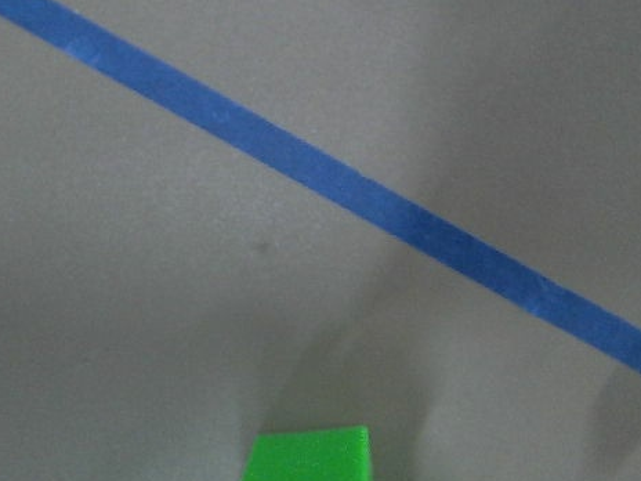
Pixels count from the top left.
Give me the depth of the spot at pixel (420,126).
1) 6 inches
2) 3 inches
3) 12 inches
1) 6 inches
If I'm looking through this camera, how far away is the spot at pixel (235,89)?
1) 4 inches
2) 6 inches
2) 6 inches
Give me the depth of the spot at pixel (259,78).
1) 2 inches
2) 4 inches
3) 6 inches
3) 6 inches
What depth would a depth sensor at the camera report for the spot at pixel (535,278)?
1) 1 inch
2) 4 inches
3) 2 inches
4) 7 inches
4) 7 inches
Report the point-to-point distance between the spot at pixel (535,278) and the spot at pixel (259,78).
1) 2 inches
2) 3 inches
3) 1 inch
2) 3 inches
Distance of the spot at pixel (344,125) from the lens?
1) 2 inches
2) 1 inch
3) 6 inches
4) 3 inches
3) 6 inches
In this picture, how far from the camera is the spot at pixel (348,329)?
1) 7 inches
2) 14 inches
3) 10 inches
1) 7 inches
